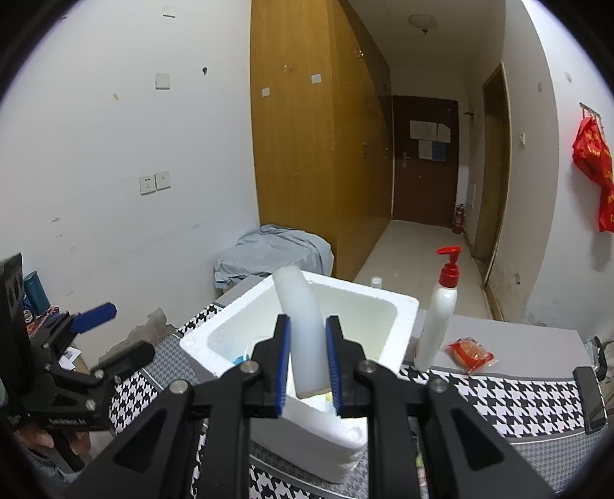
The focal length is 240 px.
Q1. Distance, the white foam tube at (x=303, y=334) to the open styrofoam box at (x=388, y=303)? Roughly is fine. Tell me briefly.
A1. Estimated: 6 inches.

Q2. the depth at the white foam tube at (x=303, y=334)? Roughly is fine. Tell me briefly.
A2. It's 5 inches away.

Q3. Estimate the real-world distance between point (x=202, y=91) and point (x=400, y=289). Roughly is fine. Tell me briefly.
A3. Straight line: 79 inches.

